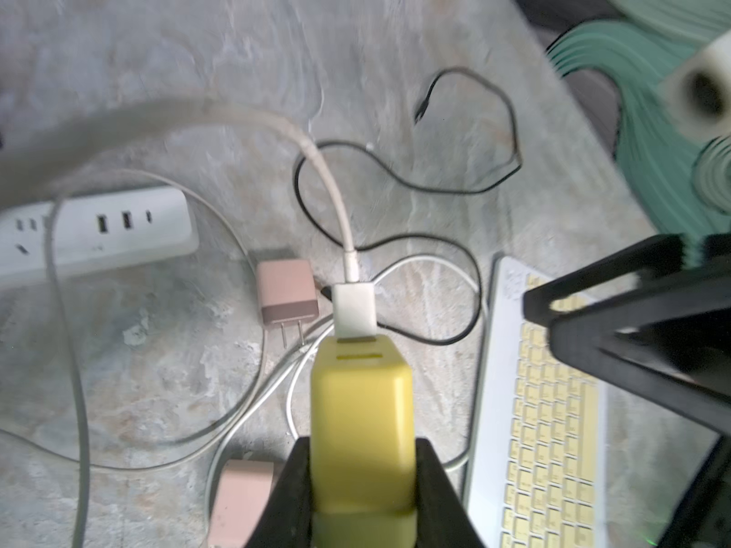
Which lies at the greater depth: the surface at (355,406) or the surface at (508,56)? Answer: It's the surface at (508,56).
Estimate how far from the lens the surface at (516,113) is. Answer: Around 0.381 metres.
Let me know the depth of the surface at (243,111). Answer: I'd say 0.278 metres.
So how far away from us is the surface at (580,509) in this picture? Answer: The camera is 0.276 metres from the surface at (580,509).
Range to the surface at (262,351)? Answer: About 0.235 metres from the camera.
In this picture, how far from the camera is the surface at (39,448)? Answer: Approximately 0.186 metres.
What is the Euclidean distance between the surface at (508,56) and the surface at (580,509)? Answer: roughly 0.474 metres
